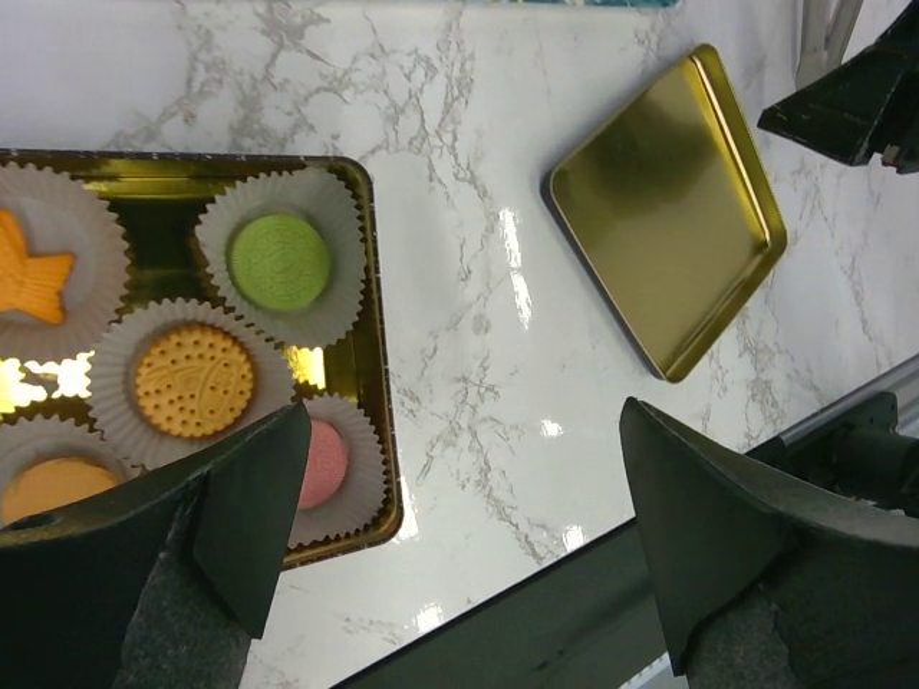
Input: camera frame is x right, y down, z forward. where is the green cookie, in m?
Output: (-0.086, -0.041, 0.258)
